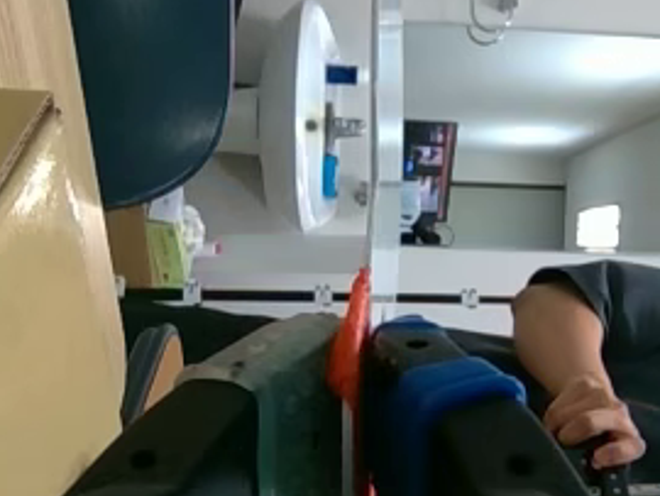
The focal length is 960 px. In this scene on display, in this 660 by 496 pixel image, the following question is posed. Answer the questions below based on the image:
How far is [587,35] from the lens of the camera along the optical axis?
2.470m

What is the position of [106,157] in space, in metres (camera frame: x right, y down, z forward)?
(-0.132, -0.053, 0.599)

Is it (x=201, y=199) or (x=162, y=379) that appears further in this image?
(x=201, y=199)

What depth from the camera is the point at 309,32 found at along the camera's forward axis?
7.437 ft

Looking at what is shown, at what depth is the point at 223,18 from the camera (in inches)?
24.25

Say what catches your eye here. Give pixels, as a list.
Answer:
- disc (382, 91)

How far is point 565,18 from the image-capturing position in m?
2.497

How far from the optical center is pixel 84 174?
1.894 ft

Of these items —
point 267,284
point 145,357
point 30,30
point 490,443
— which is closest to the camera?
point 490,443

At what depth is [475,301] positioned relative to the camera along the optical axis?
75.28 inches

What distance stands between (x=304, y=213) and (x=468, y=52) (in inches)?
27.59

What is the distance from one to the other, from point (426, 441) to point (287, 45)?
2173 millimetres

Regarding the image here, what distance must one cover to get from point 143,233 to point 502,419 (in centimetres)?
200.3

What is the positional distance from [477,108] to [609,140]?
0.450 m

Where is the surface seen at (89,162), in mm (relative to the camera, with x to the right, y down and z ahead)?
(-136, -48, 576)

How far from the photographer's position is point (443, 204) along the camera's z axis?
286.6 centimetres

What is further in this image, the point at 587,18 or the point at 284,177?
the point at 587,18

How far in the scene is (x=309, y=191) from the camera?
7.695ft
